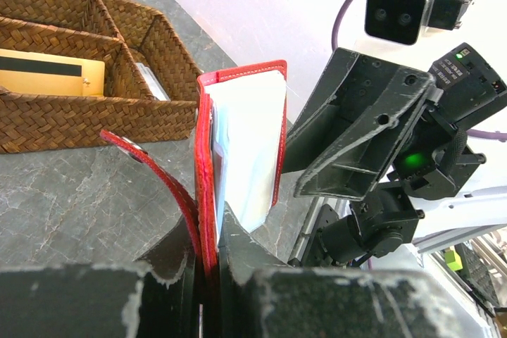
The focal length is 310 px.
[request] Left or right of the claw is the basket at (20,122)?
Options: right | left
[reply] left
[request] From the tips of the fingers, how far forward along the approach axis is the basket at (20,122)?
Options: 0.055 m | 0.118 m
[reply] 0.118 m
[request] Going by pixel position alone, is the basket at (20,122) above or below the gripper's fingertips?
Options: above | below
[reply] above
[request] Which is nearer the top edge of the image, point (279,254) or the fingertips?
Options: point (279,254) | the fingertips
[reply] the fingertips
